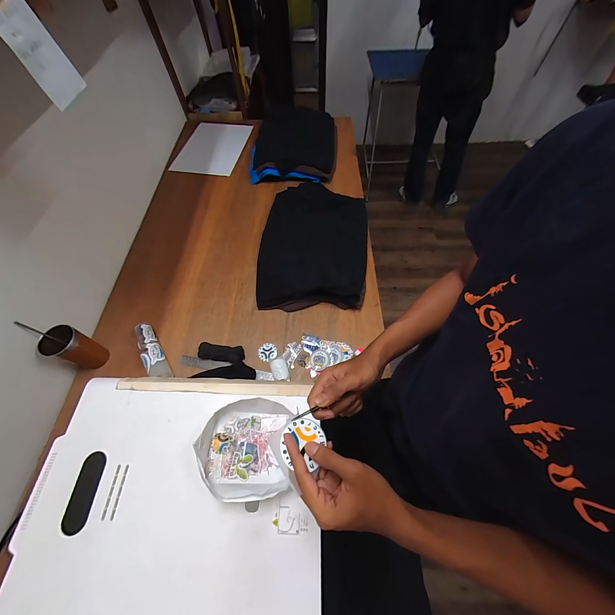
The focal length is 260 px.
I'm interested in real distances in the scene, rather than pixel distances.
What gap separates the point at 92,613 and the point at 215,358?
19.09 inches

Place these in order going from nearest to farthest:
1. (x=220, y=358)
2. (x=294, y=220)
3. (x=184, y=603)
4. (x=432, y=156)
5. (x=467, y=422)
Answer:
(x=467, y=422)
(x=184, y=603)
(x=220, y=358)
(x=294, y=220)
(x=432, y=156)

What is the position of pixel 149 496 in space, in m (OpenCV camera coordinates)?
(-0.281, 0.337, 0.467)

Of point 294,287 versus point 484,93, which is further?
point 484,93

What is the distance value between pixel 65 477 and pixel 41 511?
0.177ft

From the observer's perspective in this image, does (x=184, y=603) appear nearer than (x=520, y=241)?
No

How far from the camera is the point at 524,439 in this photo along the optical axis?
24.7cm

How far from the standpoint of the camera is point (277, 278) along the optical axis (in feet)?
2.792

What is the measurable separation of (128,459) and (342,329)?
58.9 cm

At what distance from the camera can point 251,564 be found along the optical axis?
0.430m

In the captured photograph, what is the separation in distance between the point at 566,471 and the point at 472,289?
0.629 ft

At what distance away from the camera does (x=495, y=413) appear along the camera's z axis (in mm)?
275

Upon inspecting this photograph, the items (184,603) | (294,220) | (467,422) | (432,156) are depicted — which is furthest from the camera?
(432,156)

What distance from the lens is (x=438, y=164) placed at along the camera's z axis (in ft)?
7.309

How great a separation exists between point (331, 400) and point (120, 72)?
1506 millimetres

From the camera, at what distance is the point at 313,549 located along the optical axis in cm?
43.2

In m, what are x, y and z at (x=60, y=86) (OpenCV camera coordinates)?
(-0.378, -0.337, 0.400)

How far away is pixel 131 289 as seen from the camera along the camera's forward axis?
930 millimetres

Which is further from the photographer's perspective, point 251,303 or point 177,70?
point 177,70

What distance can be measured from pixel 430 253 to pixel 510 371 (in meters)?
1.941

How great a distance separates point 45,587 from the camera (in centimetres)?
41.1

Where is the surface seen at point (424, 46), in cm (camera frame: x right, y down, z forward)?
(74.6, -167.0, 167.9)

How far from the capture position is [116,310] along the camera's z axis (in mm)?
893
